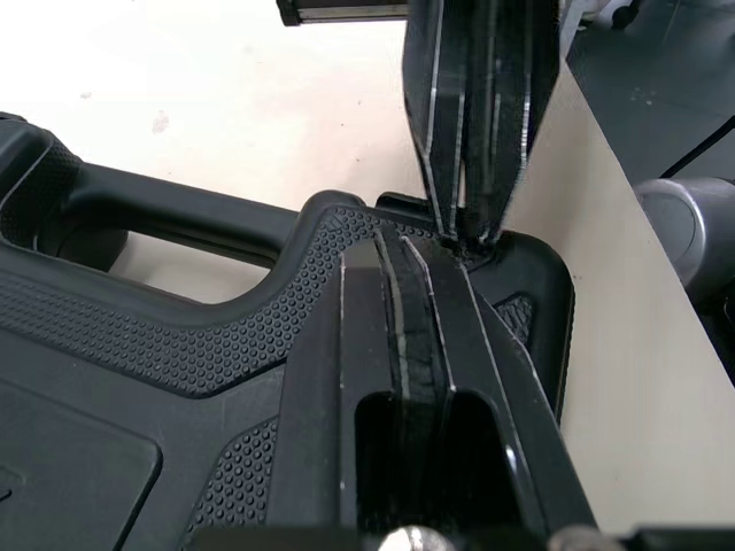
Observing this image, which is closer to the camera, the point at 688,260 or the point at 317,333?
the point at 317,333

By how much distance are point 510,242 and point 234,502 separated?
7.5 centimetres

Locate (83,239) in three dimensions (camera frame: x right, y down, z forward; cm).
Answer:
(-9.2, -1.2, 14.5)

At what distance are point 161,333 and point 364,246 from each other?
0.05 m

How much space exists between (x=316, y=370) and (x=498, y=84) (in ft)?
0.23

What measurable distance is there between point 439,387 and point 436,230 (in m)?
0.05

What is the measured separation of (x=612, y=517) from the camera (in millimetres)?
110

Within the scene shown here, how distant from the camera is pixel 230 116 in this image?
211mm

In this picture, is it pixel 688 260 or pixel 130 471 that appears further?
pixel 688 260

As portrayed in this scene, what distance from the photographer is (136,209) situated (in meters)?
0.14

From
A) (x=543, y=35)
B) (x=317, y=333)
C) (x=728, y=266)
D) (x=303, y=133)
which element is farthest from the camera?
(x=728, y=266)

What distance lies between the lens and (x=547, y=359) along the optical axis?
0.09 meters

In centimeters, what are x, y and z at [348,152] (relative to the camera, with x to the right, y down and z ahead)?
(-0.8, -5.2, 19.2)

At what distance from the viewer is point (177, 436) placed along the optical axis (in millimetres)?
85

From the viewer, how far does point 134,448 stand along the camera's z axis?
0.279ft

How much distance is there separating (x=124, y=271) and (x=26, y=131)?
48 mm

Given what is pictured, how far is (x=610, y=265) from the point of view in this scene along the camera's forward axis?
152 millimetres

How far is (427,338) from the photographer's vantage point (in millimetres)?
63

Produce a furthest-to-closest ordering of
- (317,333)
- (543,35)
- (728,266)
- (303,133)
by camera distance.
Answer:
1. (728,266)
2. (303,133)
3. (543,35)
4. (317,333)

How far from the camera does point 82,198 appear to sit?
140 mm

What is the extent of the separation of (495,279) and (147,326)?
7.6 centimetres

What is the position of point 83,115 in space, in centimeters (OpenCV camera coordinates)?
(-14.0, -7.9, 22.1)

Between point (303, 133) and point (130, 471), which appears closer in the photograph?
point (130, 471)
